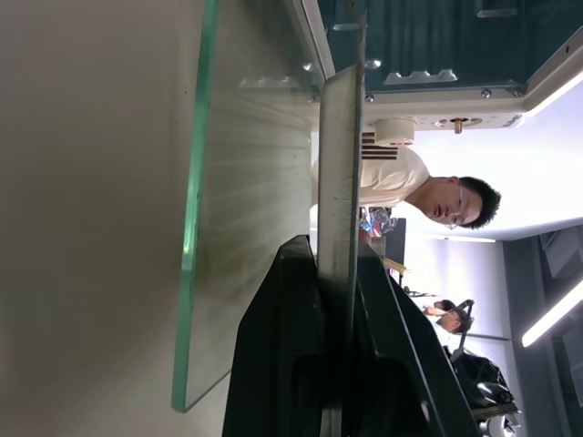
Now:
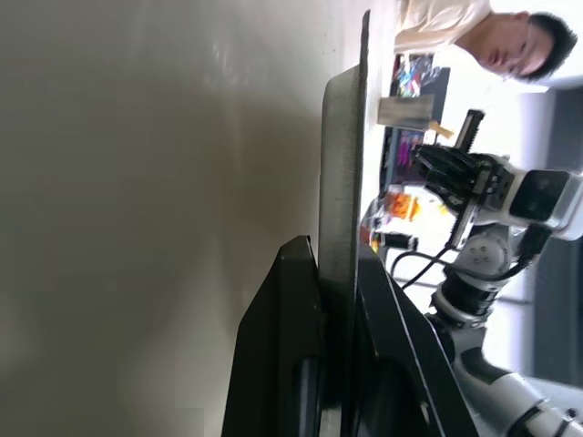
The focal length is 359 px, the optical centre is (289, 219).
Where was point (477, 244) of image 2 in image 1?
hidden
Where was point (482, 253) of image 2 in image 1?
hidden
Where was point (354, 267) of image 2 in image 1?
on the gripper
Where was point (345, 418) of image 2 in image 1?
on the gripper
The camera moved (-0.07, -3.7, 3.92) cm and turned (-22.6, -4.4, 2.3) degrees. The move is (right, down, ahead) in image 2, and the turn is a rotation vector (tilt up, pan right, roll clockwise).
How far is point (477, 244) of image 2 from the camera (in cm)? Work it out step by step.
Match in image 1: hidden, so can't triangulate
Depth ~ 38.6 cm
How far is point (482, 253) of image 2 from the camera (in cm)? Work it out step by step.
Match in image 1: hidden, so can't triangulate
Depth ~ 38.2 cm
